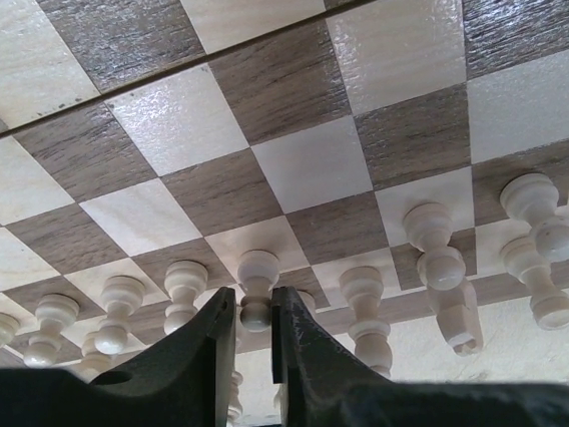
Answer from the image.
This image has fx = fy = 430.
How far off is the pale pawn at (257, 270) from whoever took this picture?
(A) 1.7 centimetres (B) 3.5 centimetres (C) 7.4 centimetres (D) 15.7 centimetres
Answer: (D) 15.7 centimetres
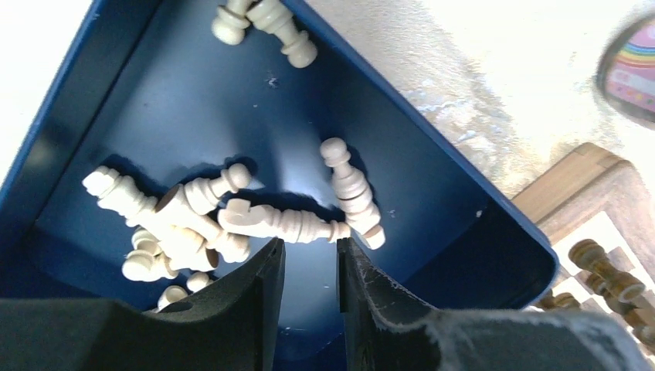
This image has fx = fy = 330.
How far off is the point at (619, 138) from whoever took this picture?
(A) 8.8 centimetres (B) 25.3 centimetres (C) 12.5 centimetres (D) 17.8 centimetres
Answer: (D) 17.8 centimetres
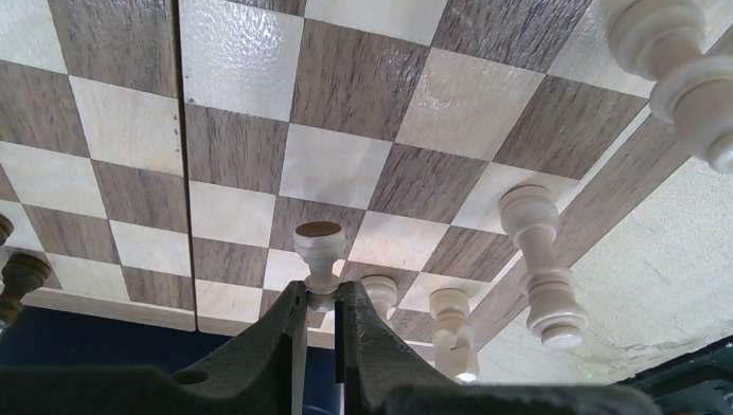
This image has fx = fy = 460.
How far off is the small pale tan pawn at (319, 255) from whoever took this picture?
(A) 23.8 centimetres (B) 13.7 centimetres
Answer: (B) 13.7 centimetres
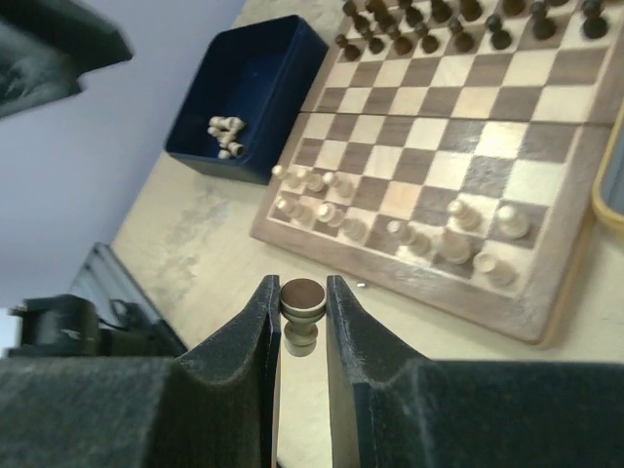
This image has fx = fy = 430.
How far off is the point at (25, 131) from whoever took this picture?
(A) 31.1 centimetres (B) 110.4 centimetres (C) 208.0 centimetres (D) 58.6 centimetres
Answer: (D) 58.6 centimetres
